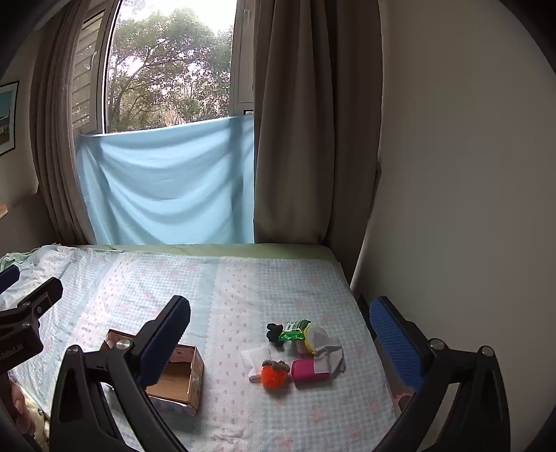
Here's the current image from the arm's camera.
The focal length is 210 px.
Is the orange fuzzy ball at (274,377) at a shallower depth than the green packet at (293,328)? yes
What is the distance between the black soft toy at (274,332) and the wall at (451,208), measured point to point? about 64.7 cm
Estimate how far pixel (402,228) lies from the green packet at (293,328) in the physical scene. about 53.4 cm
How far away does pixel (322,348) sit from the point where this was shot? about 54.5 cm
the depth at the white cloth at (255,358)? about 55.5 cm
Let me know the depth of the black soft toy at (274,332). about 61.3 cm
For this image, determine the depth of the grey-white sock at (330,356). about 54.6 cm
